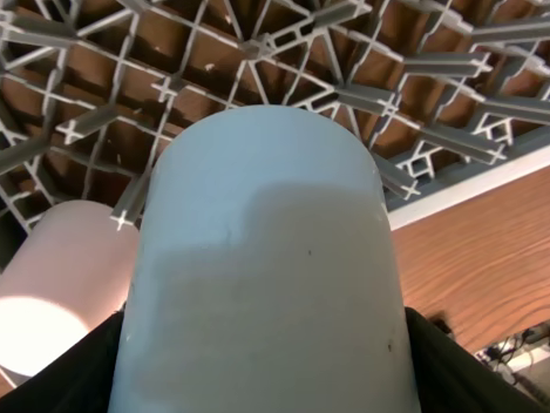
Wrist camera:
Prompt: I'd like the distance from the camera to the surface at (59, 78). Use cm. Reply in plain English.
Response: Looking through the camera, the surface at (59, 78) is about 24.2 cm away.

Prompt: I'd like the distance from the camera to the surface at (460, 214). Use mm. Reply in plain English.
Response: Along the camera's viewing axis, the surface at (460, 214) is 349 mm out.

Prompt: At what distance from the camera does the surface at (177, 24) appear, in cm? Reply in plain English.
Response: Along the camera's viewing axis, the surface at (177, 24) is 25.1 cm out.

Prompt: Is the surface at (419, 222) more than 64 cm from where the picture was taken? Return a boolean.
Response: False

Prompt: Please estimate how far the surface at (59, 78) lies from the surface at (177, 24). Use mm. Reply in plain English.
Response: The direct distance between the surface at (59, 78) and the surface at (177, 24) works out to 86 mm.

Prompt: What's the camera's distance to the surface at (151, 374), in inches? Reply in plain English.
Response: The surface at (151, 374) is at a depth of 2.4 in.

